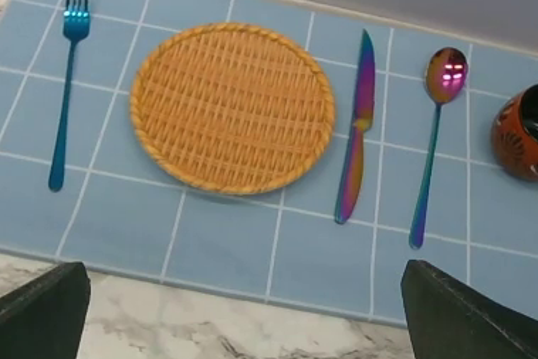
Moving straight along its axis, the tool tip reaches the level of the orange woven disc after 300 mm.
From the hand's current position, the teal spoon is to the right.
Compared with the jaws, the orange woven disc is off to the left.
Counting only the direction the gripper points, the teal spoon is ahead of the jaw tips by 346 mm.
